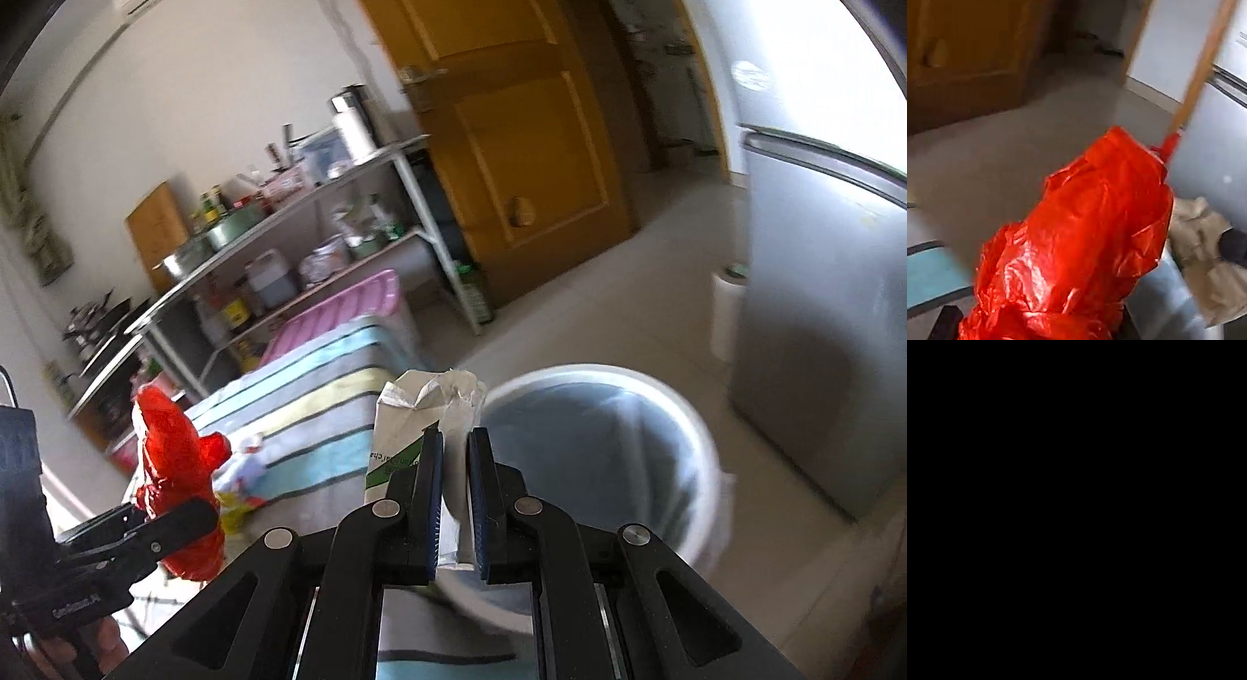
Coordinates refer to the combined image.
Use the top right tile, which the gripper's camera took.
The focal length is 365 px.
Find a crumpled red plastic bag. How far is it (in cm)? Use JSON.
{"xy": [1073, 263], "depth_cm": 8.8}
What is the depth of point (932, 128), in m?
1.39
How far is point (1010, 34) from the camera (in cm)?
137.9
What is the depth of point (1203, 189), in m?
0.73
